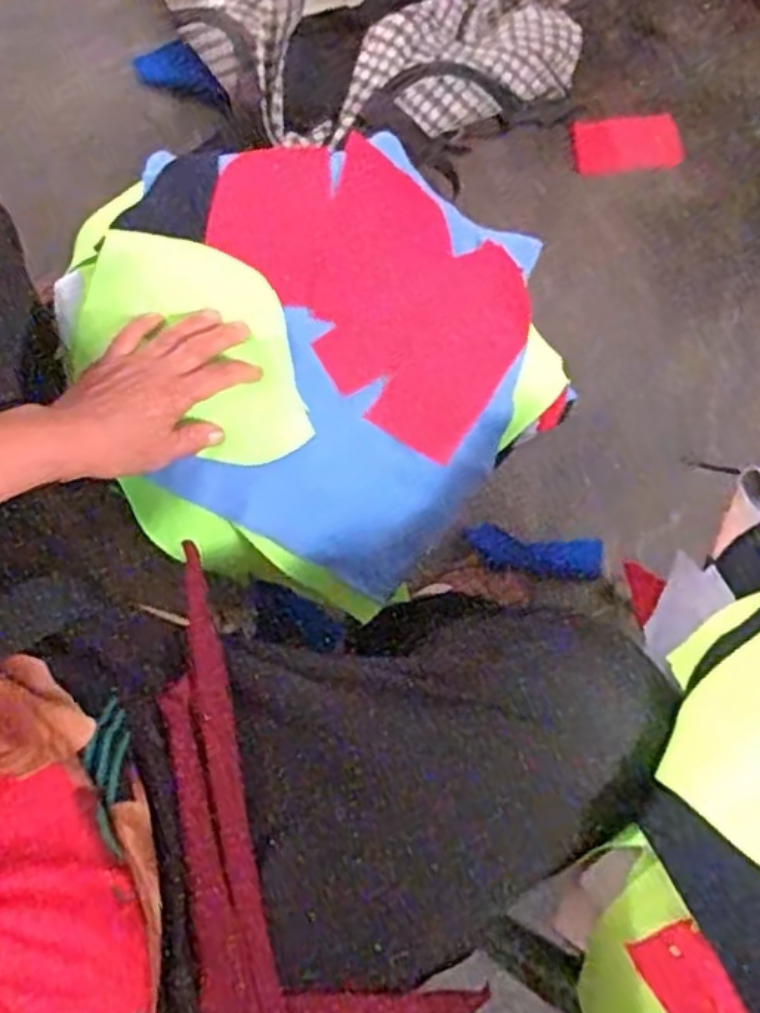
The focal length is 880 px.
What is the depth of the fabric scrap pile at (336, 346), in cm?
65.3
